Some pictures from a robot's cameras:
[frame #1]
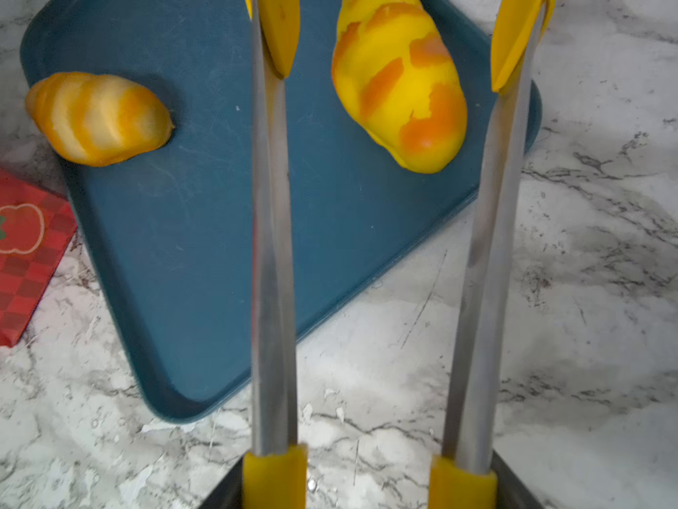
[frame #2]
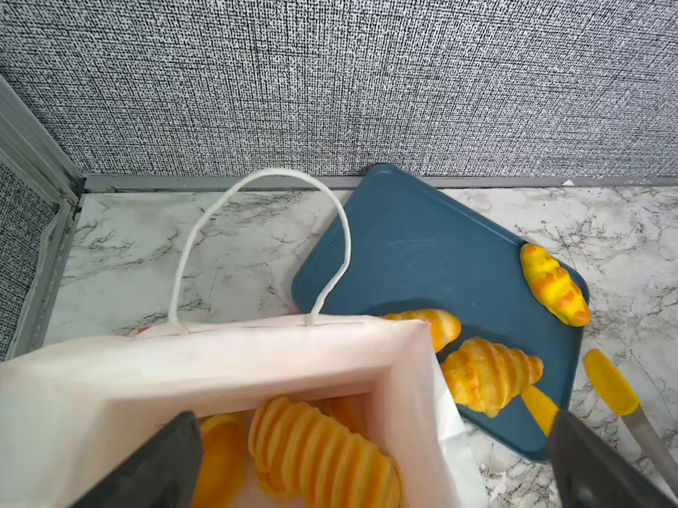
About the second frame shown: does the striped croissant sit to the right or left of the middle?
right

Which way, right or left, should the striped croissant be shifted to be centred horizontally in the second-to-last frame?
right

